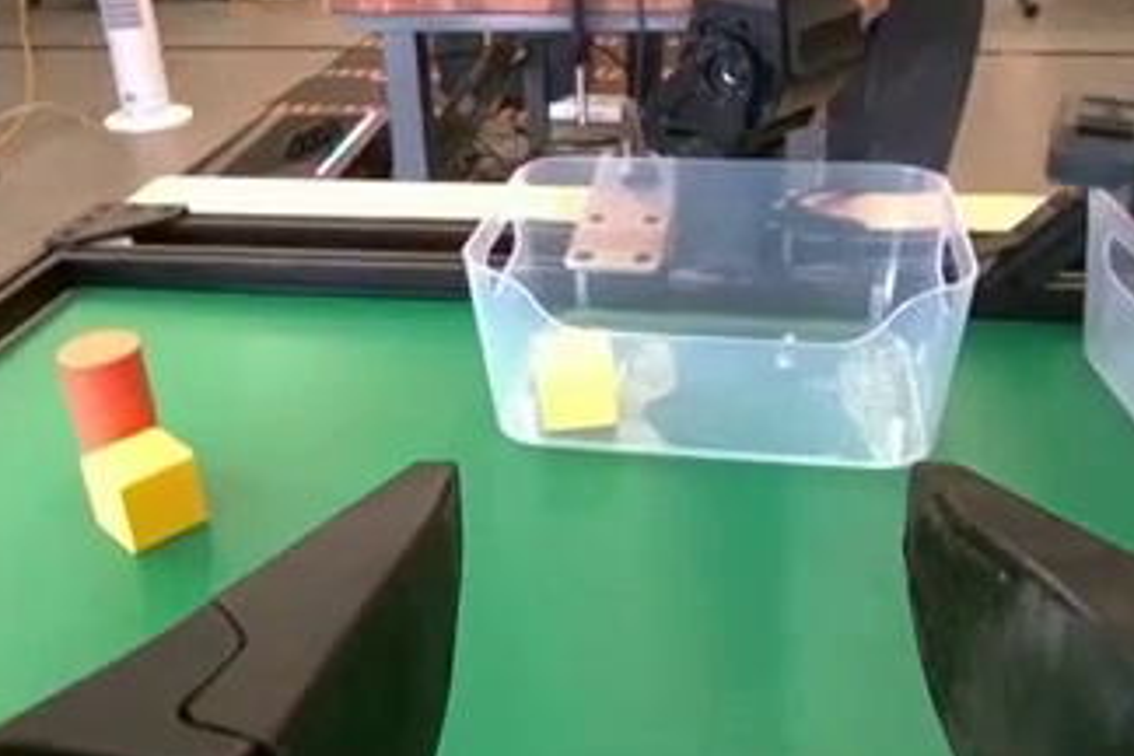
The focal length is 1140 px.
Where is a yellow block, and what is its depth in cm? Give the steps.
Position in the image: (145, 481)
Endpoints: (125, 438), (166, 538)
Size in pixels = √((166 - 125)² + (538 - 438)²) = 108 px
Real size ≈ 3.9 cm
Depth = focal length × real size / size in pixels = 1140 × 3.9 / 108 = 41.2 cm
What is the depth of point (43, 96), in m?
4.018
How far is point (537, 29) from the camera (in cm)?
154.4
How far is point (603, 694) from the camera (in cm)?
33.9
